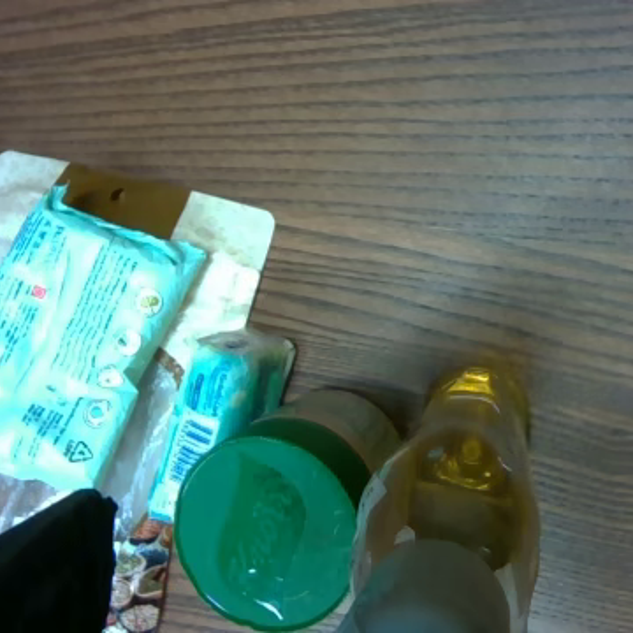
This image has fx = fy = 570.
Q: Suppose another picture is butted against this photo's left edge. Is the teal wipes pack near [32, 401] nearer that shared border than the opposite edge?
1) no
2) yes
A: 2
Q: Turning the image 90 degrees clockwise, in which half would the teal wipes pack near [32, 401] land, top or bottom?
1) bottom
2) top
A: 2
Q: In a left-right mirrored copy of the photo, which side of the green lid is the bottle near [447, 535] on, right or left?
1) left
2) right
A: 1
Q: Starting from the middle of the photo, should the arm slide left or right to touch the bottle near [447, 535]?
1) left
2) right
A: 2
Q: A curtain is lowered over the photo from its top edge. Which of the teal wipes pack near [32, 401] or the green lid gets covered first?
1) the green lid
2) the teal wipes pack
A: 2
